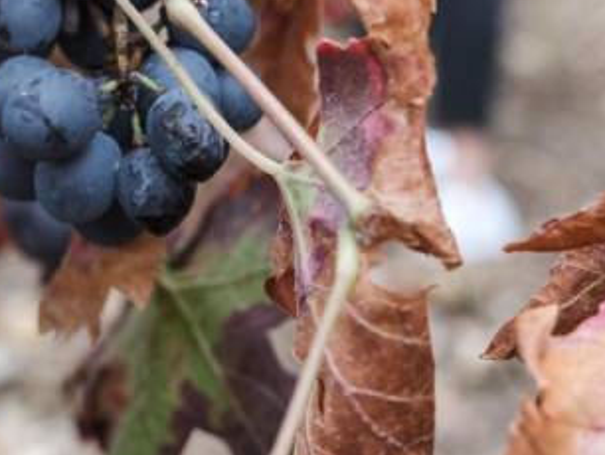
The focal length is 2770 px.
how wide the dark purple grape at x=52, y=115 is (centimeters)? ~1.7 cm
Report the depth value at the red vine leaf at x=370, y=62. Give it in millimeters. ~457 mm
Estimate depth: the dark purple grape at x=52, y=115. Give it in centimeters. ~47.6 cm
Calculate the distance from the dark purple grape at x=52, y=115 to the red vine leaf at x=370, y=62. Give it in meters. ~0.057 m
